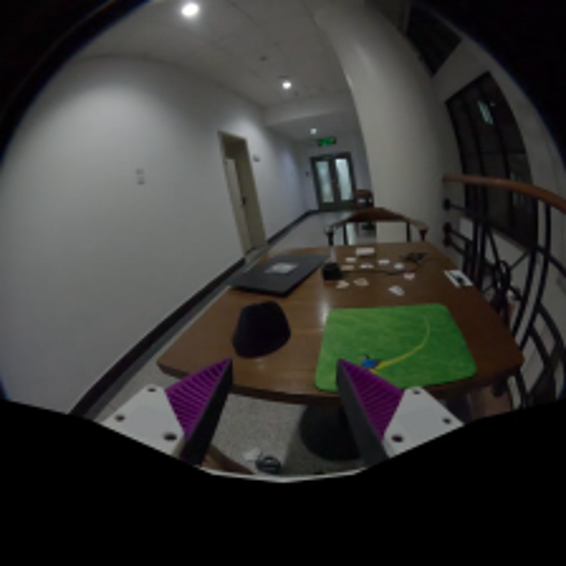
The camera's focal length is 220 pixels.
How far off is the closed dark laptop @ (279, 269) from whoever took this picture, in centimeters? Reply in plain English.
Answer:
Seen from the camera, the closed dark laptop @ (279, 269) lies at a depth of 71.0 cm.
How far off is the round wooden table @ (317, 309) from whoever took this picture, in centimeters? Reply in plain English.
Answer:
Seen from the camera, the round wooden table @ (317, 309) lies at a depth of 47.0 cm.
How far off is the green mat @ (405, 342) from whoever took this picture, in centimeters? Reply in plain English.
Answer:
Seen from the camera, the green mat @ (405, 342) lies at a depth of 31.5 cm.
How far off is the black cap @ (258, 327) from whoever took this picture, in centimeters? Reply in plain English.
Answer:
Seen from the camera, the black cap @ (258, 327) lies at a depth of 36.7 cm.
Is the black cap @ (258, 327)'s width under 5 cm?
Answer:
No
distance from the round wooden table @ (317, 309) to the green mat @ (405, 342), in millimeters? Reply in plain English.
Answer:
The distance separating the round wooden table @ (317, 309) and the green mat @ (405, 342) is roughly 206 mm.
